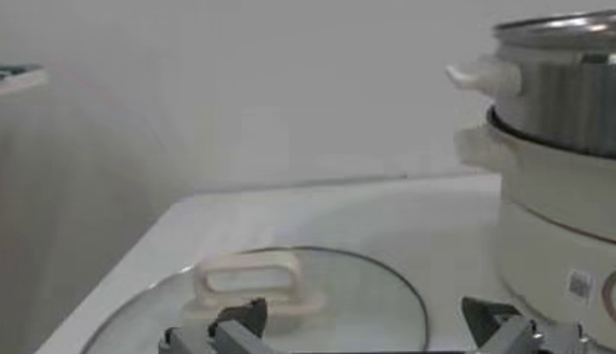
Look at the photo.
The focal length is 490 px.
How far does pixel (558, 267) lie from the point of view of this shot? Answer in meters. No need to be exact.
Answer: 0.34 meters
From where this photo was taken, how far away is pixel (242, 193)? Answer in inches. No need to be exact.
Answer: 29 inches
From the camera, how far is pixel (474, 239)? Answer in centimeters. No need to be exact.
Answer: 52 centimeters
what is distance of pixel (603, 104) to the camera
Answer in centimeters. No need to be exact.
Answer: 28 centimeters
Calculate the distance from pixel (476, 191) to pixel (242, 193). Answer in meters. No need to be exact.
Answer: 0.34 meters
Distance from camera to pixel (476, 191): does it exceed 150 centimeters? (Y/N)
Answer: N
